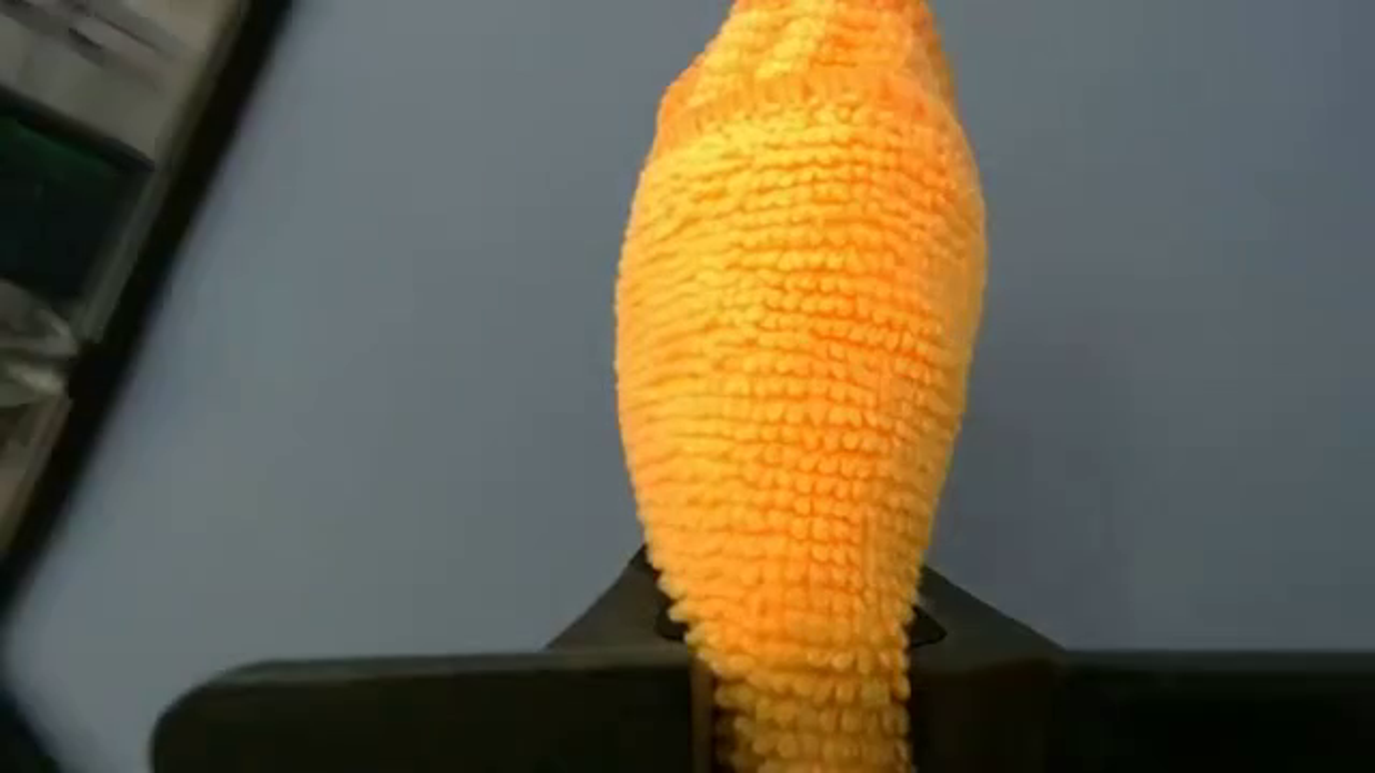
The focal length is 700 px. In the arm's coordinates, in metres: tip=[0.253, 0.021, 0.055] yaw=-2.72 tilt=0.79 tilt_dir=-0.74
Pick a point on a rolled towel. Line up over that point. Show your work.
Rolled towel: at (806, 653)
Where the gripper would land: (758, 514)
Error right in the picture ≈ 0.017 m
Error up in the picture ≈ -0.021 m
Picture right, in the arm's axes = (cos(yaw), sin(yaw)) = (cos(-2.72), sin(-2.72)) = (-0.912, -0.409)
Picture up, in the arm's axes = (-sin(yaw), cos(yaw)) = (0.409, -0.912)
Move = error right · picture right + error up · picture up = 0.017 · (-0.912, -0.409) + (-0.021) · (0.409, -0.912) = (-0.024, 0.012) m
New position = tip + move = (0.253, 0.021) + (-0.024, 0.012) = (0.229, 0.033) m
Length of the move = √((-0.024)² + 0.012²) = 0.027 m
Lined up before the move (within 0.02 m)? 0.027 ≥ 0.02, so no
